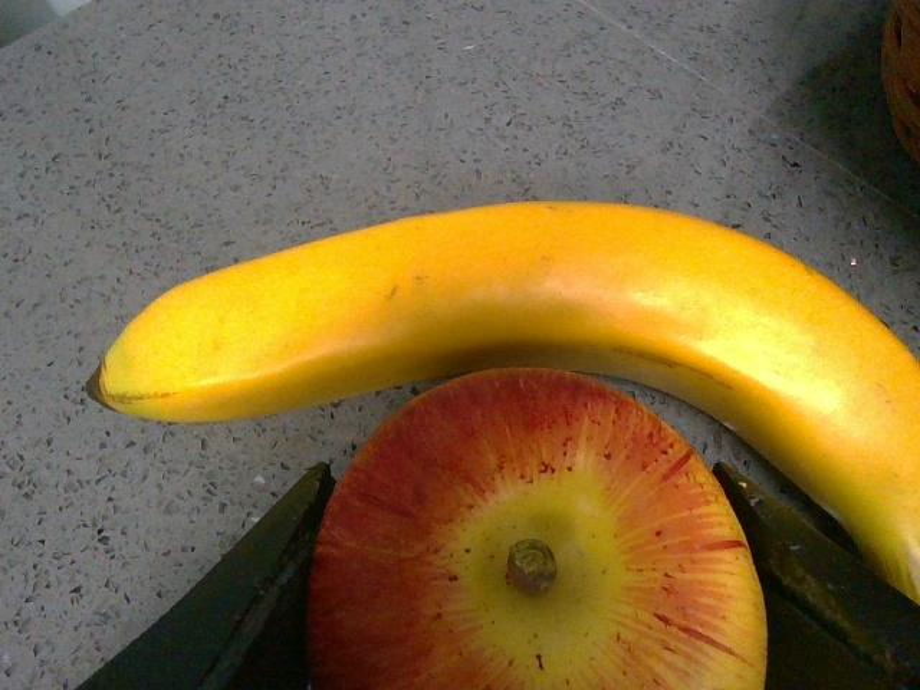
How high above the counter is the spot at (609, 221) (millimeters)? 38 millimetres
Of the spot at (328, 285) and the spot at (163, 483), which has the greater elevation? the spot at (328, 285)
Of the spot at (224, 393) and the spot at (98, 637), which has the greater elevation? the spot at (224, 393)
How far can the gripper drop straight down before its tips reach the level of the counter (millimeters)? 37 millimetres
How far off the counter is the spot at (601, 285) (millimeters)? 36 millimetres
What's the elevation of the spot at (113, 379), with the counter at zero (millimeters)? 25 millimetres
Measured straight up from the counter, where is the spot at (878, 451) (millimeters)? 29 millimetres
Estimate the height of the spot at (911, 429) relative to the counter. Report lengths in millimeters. 31 millimetres
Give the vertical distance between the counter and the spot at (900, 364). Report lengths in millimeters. 32 millimetres
